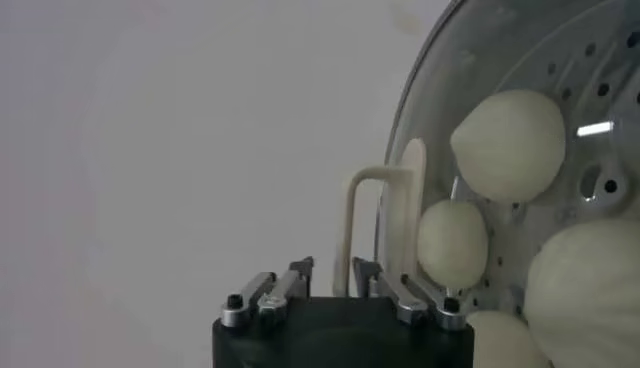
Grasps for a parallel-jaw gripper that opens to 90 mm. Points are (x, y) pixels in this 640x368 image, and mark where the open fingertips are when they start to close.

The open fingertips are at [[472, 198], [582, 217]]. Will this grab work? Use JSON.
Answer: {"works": false, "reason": "slips"}

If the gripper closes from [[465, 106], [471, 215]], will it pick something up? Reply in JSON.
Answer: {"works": false, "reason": "slips"}

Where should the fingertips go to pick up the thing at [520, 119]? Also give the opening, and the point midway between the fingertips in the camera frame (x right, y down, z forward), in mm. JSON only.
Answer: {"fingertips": [[508, 211], [513, 83]], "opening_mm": 88, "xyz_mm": [132, -26, 227]}

